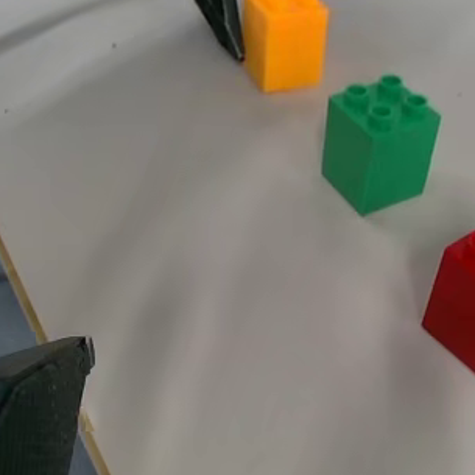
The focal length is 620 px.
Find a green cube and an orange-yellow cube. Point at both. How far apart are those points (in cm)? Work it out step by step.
Green cube: at (383, 126), depth ~ 22.0 cm
Orange-yellow cube: at (287, 17), depth ~ 27.5 cm
Difference across the image ~ 7.2 cm
Depth difference = 27.5 - 22.0 = 5.5 cm
Distance = sqrt(difference across the image**2 + depth difference**2) = sqrt(7.2**2 + 5.5**2) = 9.1 cm
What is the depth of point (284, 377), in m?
0.193
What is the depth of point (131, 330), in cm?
20.5
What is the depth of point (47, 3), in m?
0.363
